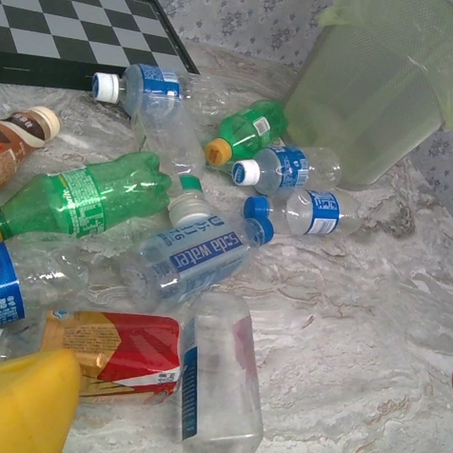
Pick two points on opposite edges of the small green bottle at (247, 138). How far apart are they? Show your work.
Actual size ≈ 5.5 cm
Edge pixels: (234, 114), (255, 152)
Size in the image = √((255 - 234)² + (152 - 114)²) = 43 px
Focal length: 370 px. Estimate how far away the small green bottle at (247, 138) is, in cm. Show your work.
Distance from the camera = focal length · actual size / size in the image = 370 · 5.5 / 43 = 47.3 cm
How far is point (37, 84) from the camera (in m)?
0.410
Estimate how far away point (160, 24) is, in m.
0.539
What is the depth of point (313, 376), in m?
0.377
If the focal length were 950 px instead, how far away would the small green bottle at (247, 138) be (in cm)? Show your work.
Distance from the camera = focal length · actual size / size in the image = 950 · 5.5 / 43 = 121.5 cm
